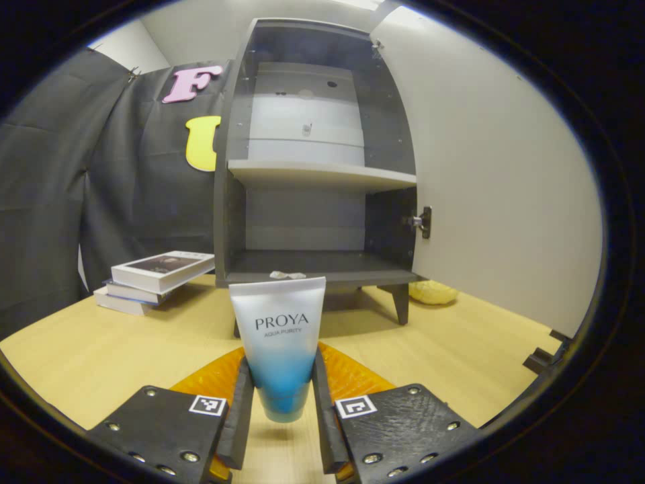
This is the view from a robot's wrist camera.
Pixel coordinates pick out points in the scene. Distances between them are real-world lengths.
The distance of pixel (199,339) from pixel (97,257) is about 876 mm.
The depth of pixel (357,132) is 648 mm.
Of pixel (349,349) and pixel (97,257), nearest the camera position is pixel (349,349).
